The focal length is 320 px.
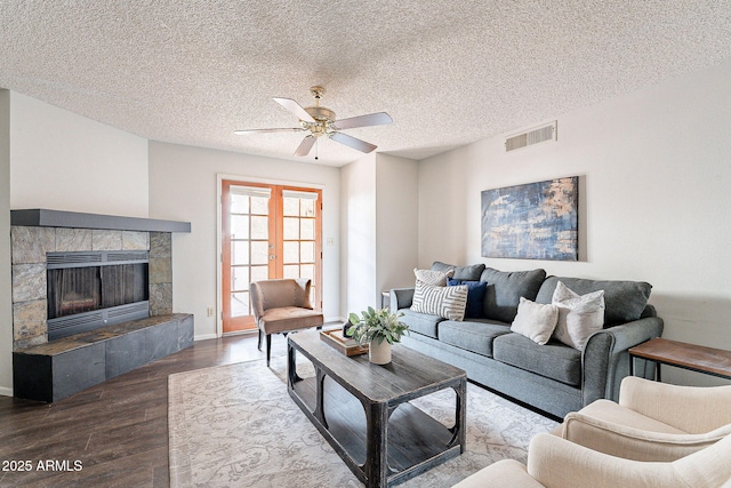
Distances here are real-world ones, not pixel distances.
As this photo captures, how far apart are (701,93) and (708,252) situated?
1189 mm

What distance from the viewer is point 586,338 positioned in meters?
2.21

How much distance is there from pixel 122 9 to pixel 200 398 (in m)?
2.71

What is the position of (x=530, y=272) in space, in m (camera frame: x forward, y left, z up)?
(3.17, -1.65, -0.29)

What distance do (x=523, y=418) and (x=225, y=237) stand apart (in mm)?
4018

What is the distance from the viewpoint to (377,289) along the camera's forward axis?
4535mm

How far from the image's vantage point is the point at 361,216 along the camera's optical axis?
4.84 metres

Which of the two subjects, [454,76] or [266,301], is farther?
[266,301]

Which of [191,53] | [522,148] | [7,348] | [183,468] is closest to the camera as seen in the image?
[183,468]

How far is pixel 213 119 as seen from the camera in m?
3.29

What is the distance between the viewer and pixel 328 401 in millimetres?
2416

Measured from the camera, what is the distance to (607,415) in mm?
1510

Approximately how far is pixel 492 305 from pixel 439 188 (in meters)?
1.98

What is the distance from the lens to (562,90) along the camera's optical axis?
2.68m

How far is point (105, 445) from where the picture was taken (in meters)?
2.02

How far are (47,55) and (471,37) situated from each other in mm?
2838

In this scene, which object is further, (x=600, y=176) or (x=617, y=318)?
(x=600, y=176)

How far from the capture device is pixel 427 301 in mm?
3383

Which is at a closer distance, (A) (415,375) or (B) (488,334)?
(A) (415,375)

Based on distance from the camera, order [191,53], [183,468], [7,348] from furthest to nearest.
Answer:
1. [7,348]
2. [191,53]
3. [183,468]

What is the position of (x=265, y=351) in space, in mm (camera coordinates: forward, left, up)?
(3791, 1196, -1285)

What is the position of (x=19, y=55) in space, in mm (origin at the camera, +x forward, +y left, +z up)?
(2166, 2363, 1289)

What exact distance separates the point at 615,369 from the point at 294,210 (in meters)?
4.23
